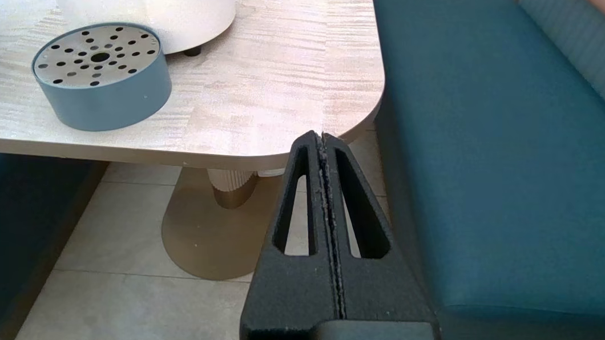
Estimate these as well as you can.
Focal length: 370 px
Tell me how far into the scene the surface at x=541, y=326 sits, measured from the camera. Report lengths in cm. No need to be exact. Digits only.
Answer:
51
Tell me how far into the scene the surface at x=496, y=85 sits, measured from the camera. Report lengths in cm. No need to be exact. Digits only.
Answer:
80
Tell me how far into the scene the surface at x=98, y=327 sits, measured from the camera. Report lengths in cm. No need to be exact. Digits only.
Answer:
86
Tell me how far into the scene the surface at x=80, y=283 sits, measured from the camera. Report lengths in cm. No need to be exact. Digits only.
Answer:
94
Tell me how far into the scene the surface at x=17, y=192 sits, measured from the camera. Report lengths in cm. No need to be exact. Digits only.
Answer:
80
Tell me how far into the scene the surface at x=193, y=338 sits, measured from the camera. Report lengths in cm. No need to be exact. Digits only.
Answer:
85
